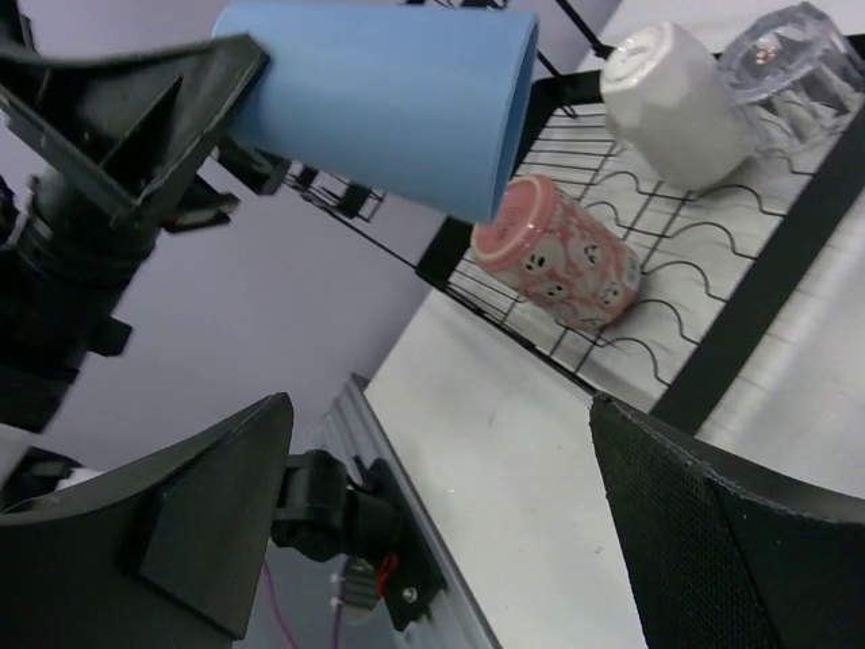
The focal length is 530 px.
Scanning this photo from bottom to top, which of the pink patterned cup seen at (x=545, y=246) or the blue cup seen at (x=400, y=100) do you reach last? the blue cup
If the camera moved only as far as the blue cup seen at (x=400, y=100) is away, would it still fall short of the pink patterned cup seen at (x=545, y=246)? yes
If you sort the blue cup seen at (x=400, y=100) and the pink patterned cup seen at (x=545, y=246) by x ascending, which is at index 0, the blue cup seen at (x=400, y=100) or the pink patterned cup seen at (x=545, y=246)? the blue cup
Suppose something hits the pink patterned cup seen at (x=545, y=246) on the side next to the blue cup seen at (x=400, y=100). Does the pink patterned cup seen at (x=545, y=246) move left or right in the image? right
